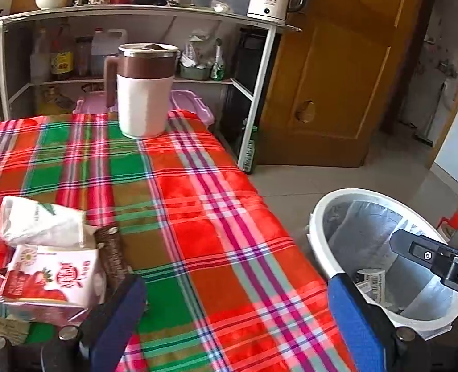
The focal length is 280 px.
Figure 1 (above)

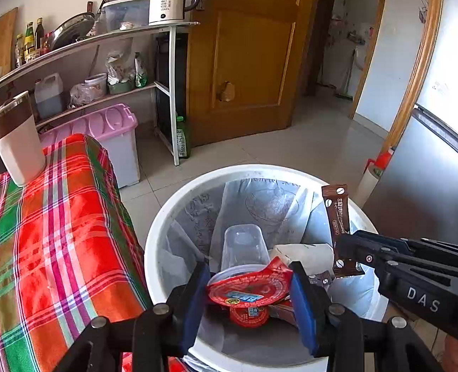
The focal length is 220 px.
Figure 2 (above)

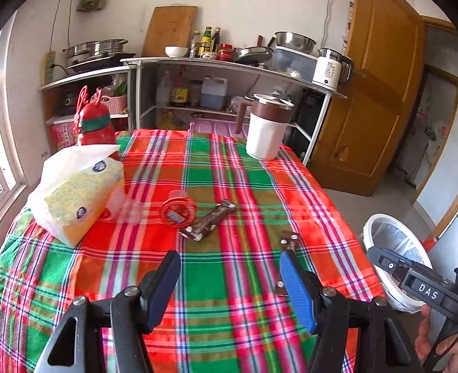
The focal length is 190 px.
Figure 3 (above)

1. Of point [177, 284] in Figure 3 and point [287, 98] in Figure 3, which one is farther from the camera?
Probably point [287, 98] in Figure 3.
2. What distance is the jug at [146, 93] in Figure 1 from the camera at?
35.2 cm from the camera.
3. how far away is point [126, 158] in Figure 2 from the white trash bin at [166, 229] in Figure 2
Approximately 80.4 cm.
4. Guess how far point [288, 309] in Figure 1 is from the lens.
I'd estimate 20.9 cm.
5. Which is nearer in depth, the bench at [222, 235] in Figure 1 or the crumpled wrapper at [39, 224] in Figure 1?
The crumpled wrapper is nearer.
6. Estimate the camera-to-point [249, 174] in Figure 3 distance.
Roughly 35.2 cm.
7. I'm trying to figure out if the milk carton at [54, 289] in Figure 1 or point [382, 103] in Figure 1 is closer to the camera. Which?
The milk carton at [54, 289] in Figure 1 is nearer the lens.
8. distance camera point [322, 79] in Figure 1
The camera is 123.3 cm from point [322, 79] in Figure 1.
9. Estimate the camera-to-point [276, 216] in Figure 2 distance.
29.9 cm, roughly.
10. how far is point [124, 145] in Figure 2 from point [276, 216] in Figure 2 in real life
approx 77.1 cm
